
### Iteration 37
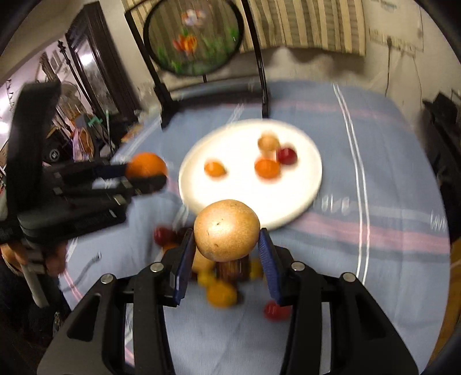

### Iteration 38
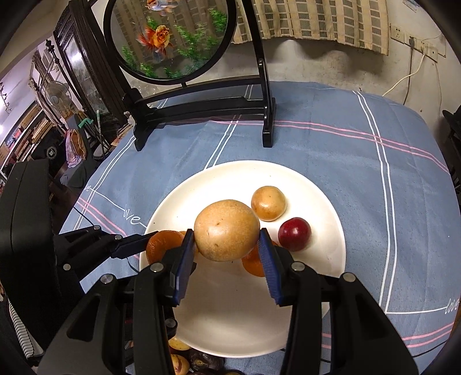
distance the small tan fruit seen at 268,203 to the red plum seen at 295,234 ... 5.0 cm
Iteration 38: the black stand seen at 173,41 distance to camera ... 23.6 cm
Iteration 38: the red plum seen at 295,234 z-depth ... 17.4 cm
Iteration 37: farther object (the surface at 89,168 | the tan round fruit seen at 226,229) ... the surface at 89,168
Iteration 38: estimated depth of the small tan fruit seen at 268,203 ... 20.8 cm
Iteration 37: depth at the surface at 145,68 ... 111.9 cm
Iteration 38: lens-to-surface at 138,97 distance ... 39.1 cm
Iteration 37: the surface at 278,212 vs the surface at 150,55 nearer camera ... the surface at 278,212
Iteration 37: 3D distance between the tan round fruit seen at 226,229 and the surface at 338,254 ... 19.2 cm
